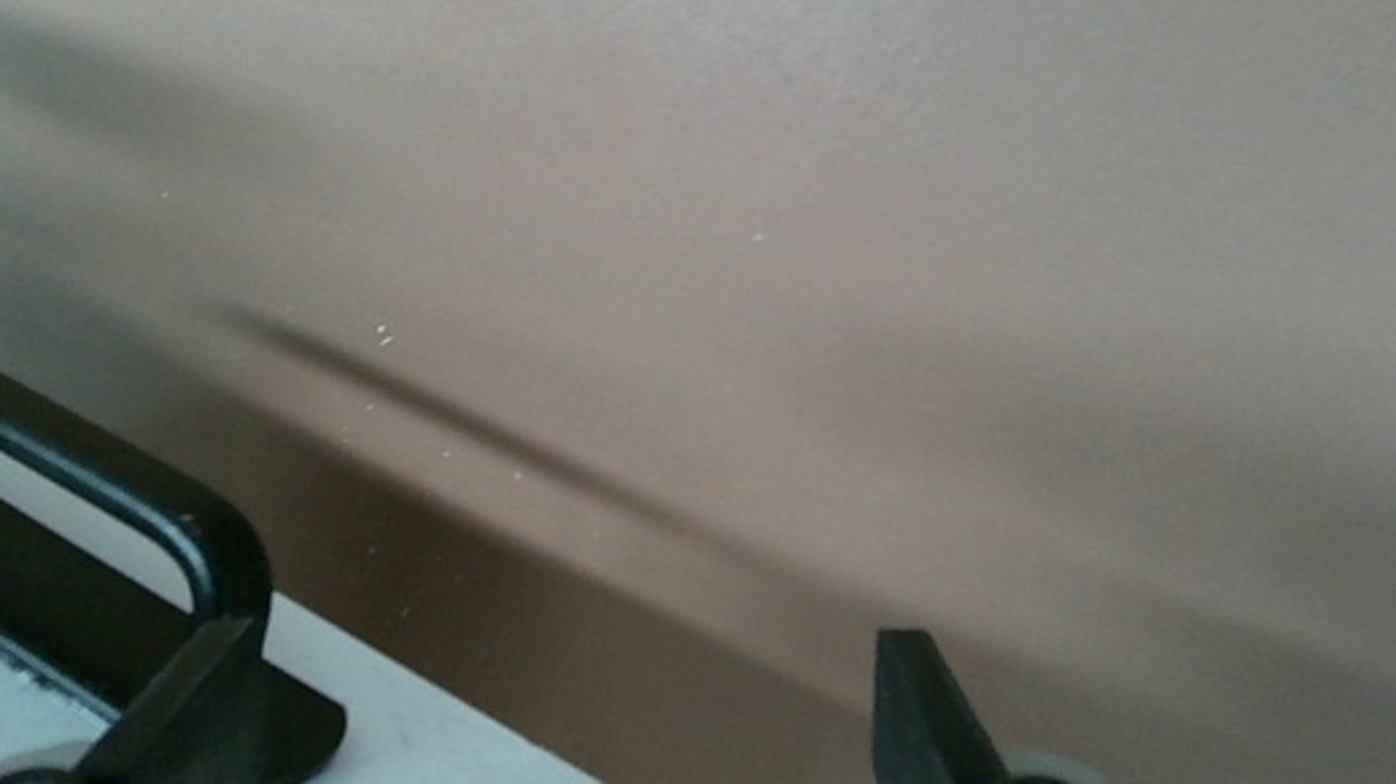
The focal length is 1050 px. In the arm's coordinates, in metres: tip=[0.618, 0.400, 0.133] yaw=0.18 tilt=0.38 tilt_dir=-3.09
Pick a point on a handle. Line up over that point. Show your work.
Handle: pixel (25, 456)
Where the gripper would land: (778, 458)
Error right in the image: about -0.098 m
Error up in the image: about 0.028 m
Image right, in the arm's axes = (cos(yaw), sin(yaw)) = (cos(0.18), sin(0.18)) = (0.984, 0.179)
Image up, in the arm's axes = (-sin(yaw), cos(yaw)) = (-0.179, 0.984)
Move = error right * image right + error up * image up = -0.098 * (0.984, 0.179) + 0.028 * (-0.179, 0.984) = (-0.101, 0.010) m
Target = tip + move = (0.618, 0.400) + (-0.101, 0.010) = (0.517, 0.410) m
Length of the move = sqrt((-0.101)^2 + 0.010^2) = 0.101 m
Lined up before moving (within 0.02 m)? 0.101 >= 0.02, so no
